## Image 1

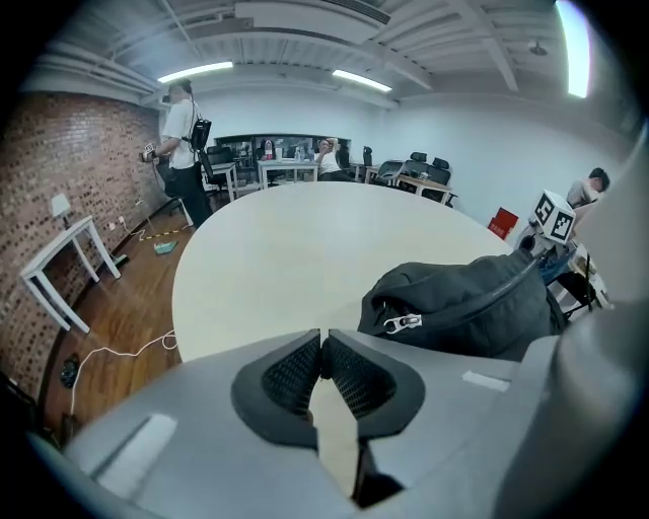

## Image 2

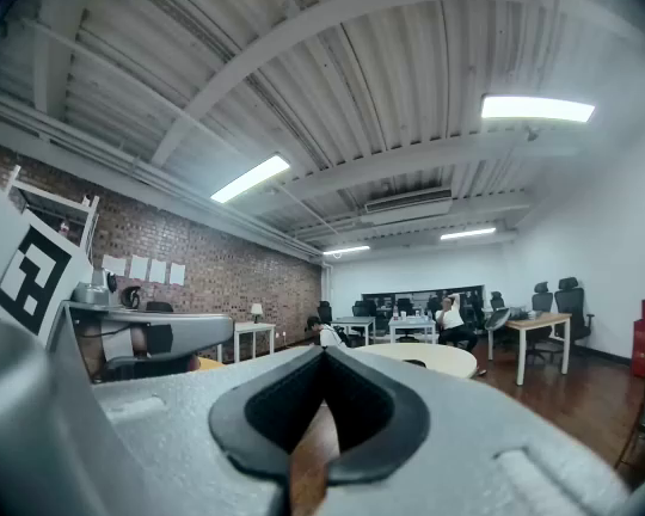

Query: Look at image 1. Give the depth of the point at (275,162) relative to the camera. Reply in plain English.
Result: The distance between the lens and the point at (275,162) is 1.82 meters.
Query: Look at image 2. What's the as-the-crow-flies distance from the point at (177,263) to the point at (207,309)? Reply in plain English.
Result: Taking depth into account, the point at (177,263) and the point at (207,309) are 0.85 meters apart.
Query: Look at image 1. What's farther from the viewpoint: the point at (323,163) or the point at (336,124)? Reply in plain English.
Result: Comparing how far the point at (323,163) and the point at (336,124) are from the camera, the farther is the point at (336,124).
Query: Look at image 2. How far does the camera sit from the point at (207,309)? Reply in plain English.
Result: Relative to the camera, the point at (207,309) sits at a depth of 2.52 meters.
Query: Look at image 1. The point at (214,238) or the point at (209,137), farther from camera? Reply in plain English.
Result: Comparing how far the point at (214,238) and the point at (209,137) are from the camera, the farther is the point at (209,137).
